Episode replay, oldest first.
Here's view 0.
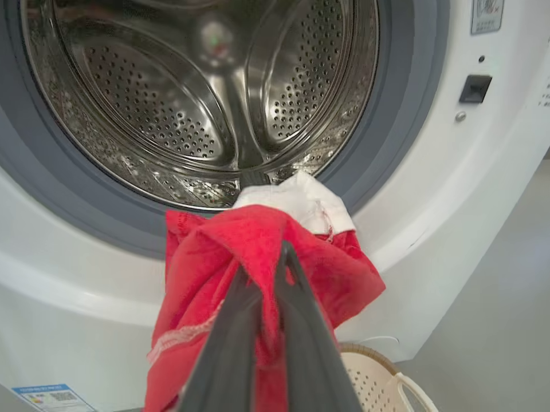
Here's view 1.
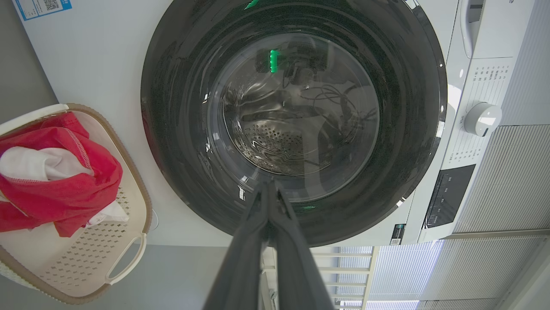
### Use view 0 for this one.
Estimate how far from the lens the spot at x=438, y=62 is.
About 19.1cm from the camera.

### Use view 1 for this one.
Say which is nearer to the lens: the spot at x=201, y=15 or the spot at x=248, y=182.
Closer: the spot at x=201, y=15

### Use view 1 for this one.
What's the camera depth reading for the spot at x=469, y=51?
28.8cm, roughly.

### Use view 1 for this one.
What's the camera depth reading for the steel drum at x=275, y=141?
39.9cm.

